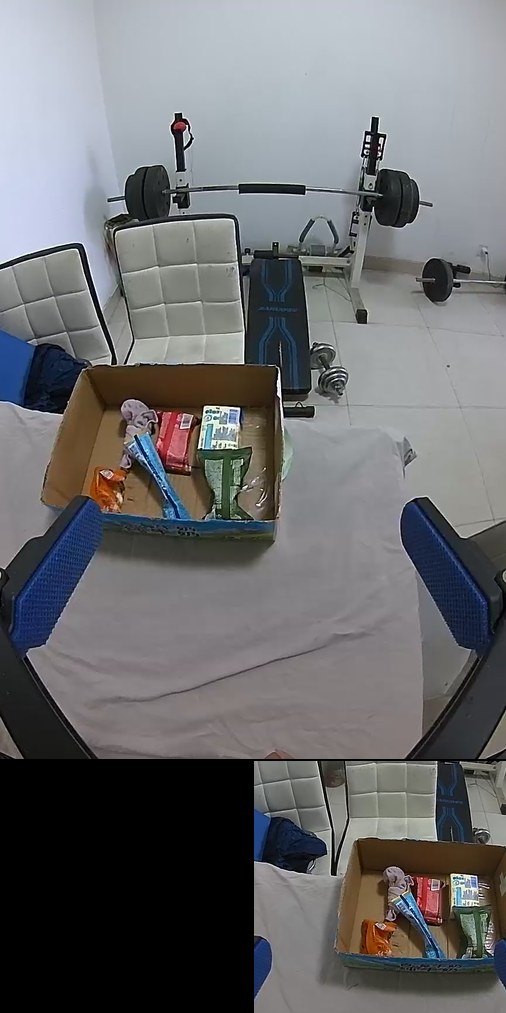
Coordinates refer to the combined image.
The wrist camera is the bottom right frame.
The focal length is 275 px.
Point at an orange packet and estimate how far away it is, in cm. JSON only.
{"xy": [375, 935], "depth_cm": 48.9}
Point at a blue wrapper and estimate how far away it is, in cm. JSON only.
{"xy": [419, 922], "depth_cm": 50.4}
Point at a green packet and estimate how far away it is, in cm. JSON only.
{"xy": [475, 927], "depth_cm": 47.0}
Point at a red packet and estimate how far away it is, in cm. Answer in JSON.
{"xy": [431, 898], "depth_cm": 55.1}
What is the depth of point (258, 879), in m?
0.618
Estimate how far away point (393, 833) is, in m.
1.150
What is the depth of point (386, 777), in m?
1.082
